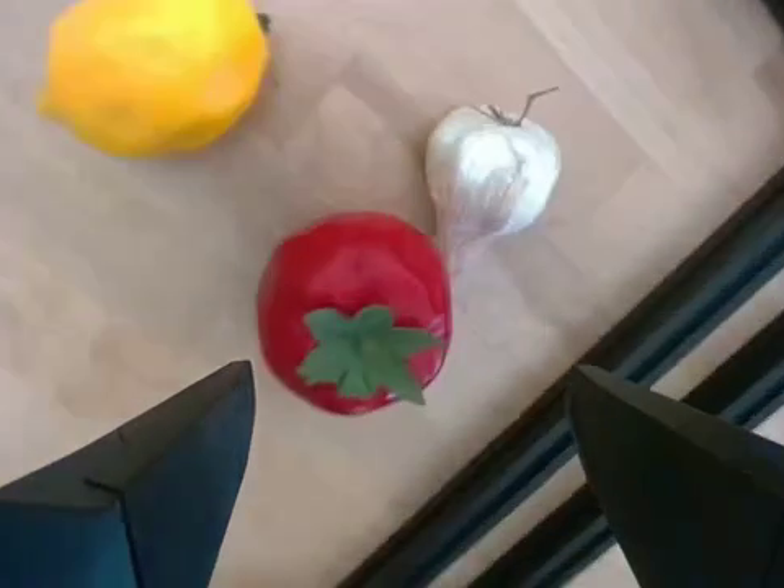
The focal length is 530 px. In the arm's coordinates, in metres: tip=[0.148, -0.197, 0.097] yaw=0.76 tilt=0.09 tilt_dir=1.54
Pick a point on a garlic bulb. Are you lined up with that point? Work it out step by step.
Garlic bulb: at (490, 169)
Spot straight below the gripper: (393, 317)
Offset right in the picture ≈ 0.032 m
Offset up in the picture ≈ 0.040 m
Picture right, in the arm's axes = (cos(yaw), sin(yaw)) = (cos(0.76), sin(0.76)) = (0.725, 0.689)
Picture up, in the arm's axes = (-sin(yaw), cos(yaw)) = (-0.689, 0.725)
Move = offset right × picture right + offset up × picture up = 0.032 × (0.725, 0.689) + 0.040 × (-0.689, 0.725) = (-0.004, 0.051) m
Target = tip + move = (0.148, -0.197) + (-0.004, 0.051) = (0.144, -0.146) m
Distance to move = √((-0.004)² + 0.051²) = 0.051 m
Lined up (within 0.02 m)? 0.051 ≥ 0.02, so no
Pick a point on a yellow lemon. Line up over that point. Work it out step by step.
Yellow lemon: at (155, 69)
Spot straight below the gripper: (393, 317)
Offset right in the picture ≈ -0.063 m
Offset up in the picture ≈ 0.067 m
Picture right, in the arm's axes = (cos(yaw), sin(yaw)) = (cos(0.76), sin(0.76)) = (0.725, 0.689)
Picture up, in the arm's axes = (-sin(yaw), cos(yaw)) = (-0.689, 0.725)
Move = offset right × picture right + offset up × picture up = -0.063 × (0.725, 0.689) + 0.067 × (-0.689, 0.725) = (-0.092, 0.005) m
Target = tip + move = (0.148, -0.197) + (-0.092, 0.005) = (0.056, -0.192) m
Distance to move = √((-0.092)² + 0.005²) = 0.092 m
Lined up before moving (within 0.02 m)? 0.092 ≥ 0.02, so no
